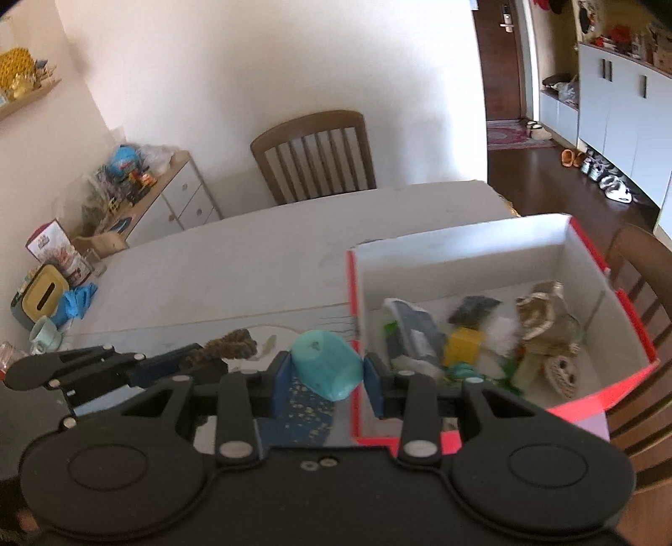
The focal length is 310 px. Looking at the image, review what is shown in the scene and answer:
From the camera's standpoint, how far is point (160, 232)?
0.984m

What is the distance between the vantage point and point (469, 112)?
1.041 meters

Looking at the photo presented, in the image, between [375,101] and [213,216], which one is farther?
[213,216]

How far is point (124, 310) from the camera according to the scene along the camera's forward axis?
1.914 feet

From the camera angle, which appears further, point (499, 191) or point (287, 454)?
point (499, 191)

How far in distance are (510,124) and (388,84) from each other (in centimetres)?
207.2

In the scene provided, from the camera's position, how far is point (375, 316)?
15.74 inches

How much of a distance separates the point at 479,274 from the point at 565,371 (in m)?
0.164

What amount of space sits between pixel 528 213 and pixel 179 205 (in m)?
1.785

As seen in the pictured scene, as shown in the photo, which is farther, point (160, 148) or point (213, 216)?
point (213, 216)

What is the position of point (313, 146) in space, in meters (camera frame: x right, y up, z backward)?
(-0.066, 0.554, -1.153)

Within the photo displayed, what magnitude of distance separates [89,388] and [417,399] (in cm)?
18.1

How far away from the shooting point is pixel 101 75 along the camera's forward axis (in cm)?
85.4

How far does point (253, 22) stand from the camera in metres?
0.807

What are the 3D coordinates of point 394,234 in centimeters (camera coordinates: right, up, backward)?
(10.7, 8.5, -50.4)

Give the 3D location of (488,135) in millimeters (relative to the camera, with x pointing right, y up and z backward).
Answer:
(1352, 1288, -2190)

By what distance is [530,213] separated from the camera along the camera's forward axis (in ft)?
4.940

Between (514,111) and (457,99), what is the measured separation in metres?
1.995

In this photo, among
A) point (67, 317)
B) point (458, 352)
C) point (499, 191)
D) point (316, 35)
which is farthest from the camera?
point (499, 191)

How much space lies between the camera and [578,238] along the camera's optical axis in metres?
0.268

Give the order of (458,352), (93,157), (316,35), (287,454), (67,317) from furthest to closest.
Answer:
1. (93,157)
2. (316,35)
3. (67,317)
4. (458,352)
5. (287,454)

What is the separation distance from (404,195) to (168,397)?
1.871 ft

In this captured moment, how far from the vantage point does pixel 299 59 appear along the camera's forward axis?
3.041 feet
